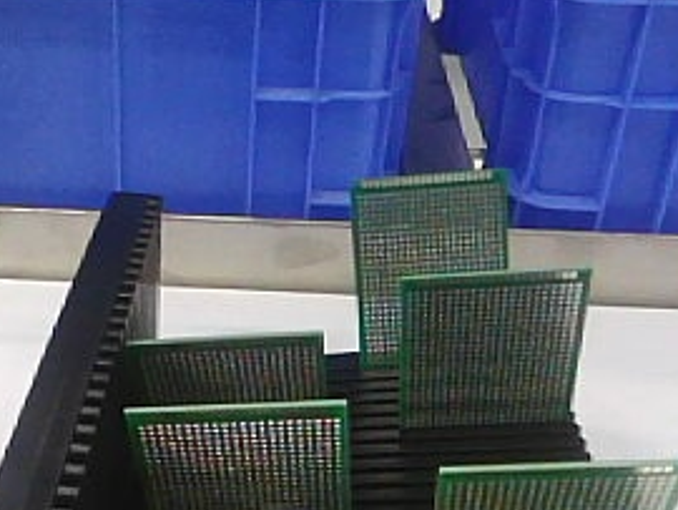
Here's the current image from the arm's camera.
What distance is the spot at pixel (345, 151) from the camera at? A rough figure will do. Don't use digits. sixty centimetres
Need the farther of the black slotted rack near (59, 493) and the spot at pixel (508, 277) from the camera. the spot at pixel (508, 277)
How much more depth does the spot at pixel (410, 224) have than the spot at pixel (119, 476)? A rough figure will do. Don't use digits. fifteen centimetres
Quick one: depth of the spot at pixel (415, 134)? A rough figure will do. Don't use digits. seventy centimetres
From this vantage point, how far off is the spot at pixel (121, 413)? A rough figure will do. Don't use digits. thirty-four centimetres
